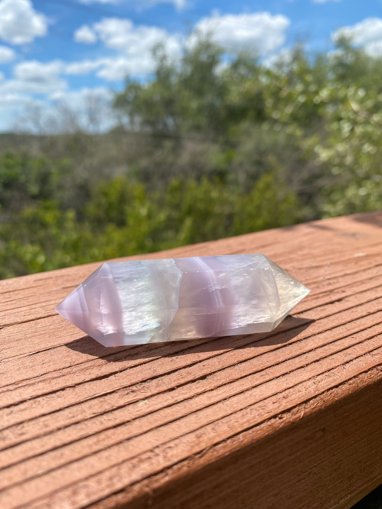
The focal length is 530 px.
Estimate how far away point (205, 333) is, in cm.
15.4
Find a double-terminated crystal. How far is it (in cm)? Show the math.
Position in the image: (182, 299)
Endpoints: (55, 309), (306, 289)
Size in the image = sqrt((306 - 55)**2 + (309 - 289)**2) = 252 px
Physical size ~ 7.3 cm
Distance from the camera = focal length * physical size / size in the image = 530 * 7.3 / 252 = 15.4 cm
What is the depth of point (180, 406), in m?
0.12
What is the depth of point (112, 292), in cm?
15.0
